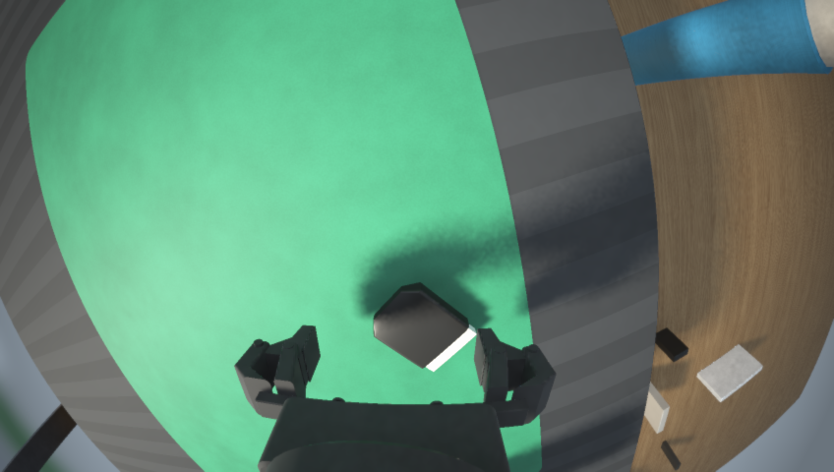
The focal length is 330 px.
Where does the plug sit, left or right, with respect to the gripper? Measured against the claw, the plug lies right.
The surface at <556, 217> is on the left or the right of the end effector? Compared with the jaws, the surface at <556, 217> is off to the right.
On which side, left or right, of the fingers is the surface at <627, 74>? With respect to the fingers, the surface at <627, 74> is located on the right.
Up or down relative to the camera picture to get the arm pointing at the surface at <556, 217>? Aiming the end effector at the surface at <556, 217> requires, in the camera image, a move up.
What's the approach-axis offset to the plug from the fingertips, in centimeters? No need to be exact. In the pointing direction, the distance still to close between the jaws and the plug is 1 centimetre.
Measured only along the gripper's pointing direction, how far away from the fingertips is the surface at <556, 217>, in centimeters? No need to be exact. Measured along the approach axis, the fingertips are short of the surface at <556, 217> by 2 centimetres.
In image terms, is the surface at <155, 307> left of the end effector? yes
Vertically, in the tool's frame, how far is it from the tool tip's line to the surface at <627, 74>, in centimeters? No need to be exact. To line the gripper up with the surface at <627, 74> in its own frame, it must move 14 centimetres up.
